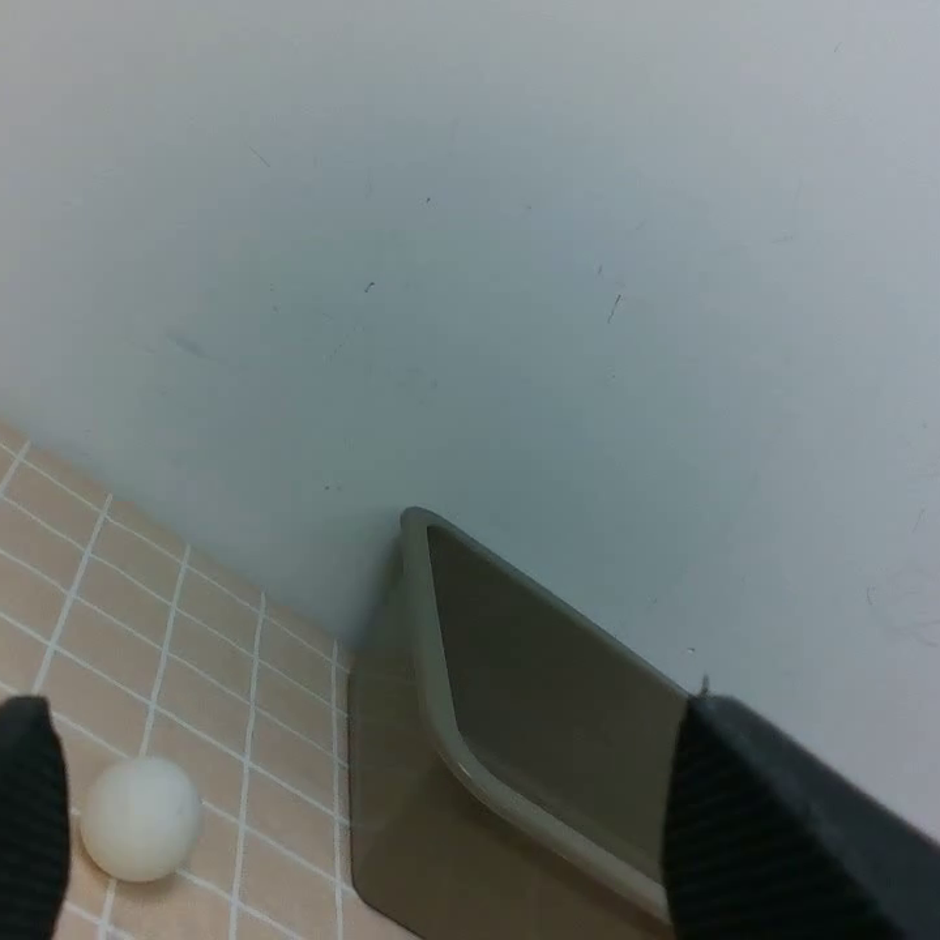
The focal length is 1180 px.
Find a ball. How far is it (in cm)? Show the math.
Pixel: (142, 807)
Endpoints: (141, 757), (141, 881)
Size in pixels = 881 - 757 = 124 px
True size ≈ 3.9 cm
Depth = focal length * true size / size in pixels = 1180 * 3.9 / 124 = 37.1 cm
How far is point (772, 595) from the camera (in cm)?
65.4
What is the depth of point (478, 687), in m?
0.640
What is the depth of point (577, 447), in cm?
60.9
